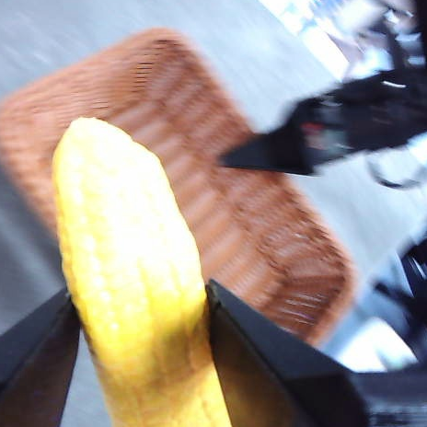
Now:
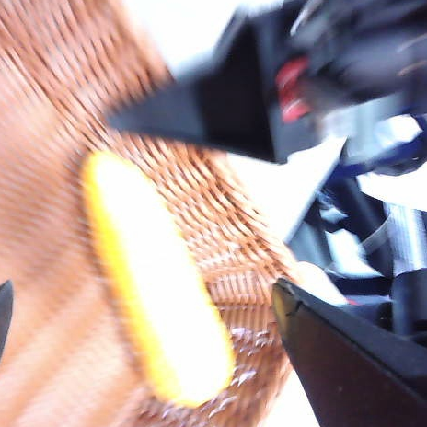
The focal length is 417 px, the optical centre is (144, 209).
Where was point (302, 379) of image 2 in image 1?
on the gripper
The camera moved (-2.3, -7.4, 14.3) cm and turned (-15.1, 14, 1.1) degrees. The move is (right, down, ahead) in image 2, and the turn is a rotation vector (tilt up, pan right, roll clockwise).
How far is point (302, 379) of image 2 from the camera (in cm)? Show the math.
Same point in image 1: it moves with the camera, so can't triangulate
Depth ≈ 11.2 cm
